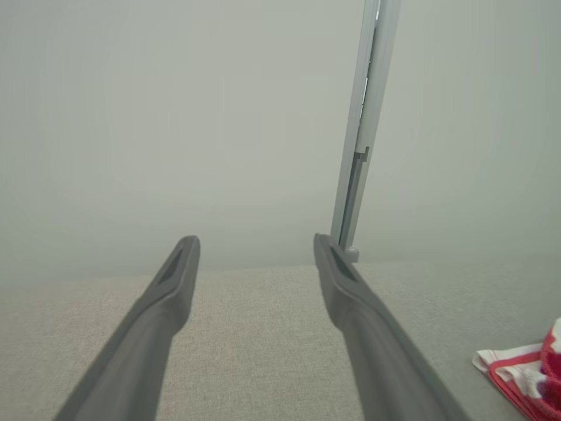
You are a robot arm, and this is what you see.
Question: Estimate the distance between the camera and the spot at [536, 257].
Answer: 54.2 centimetres

Question: Is the gap between the camera and the spot at [274, 195] smaller than 100 centimetres? (yes/no)
Answer: yes

Question: Who is nearer to the camera, the spot at [523, 151] or the spot at [442, 313]?
Answer: the spot at [442, 313]

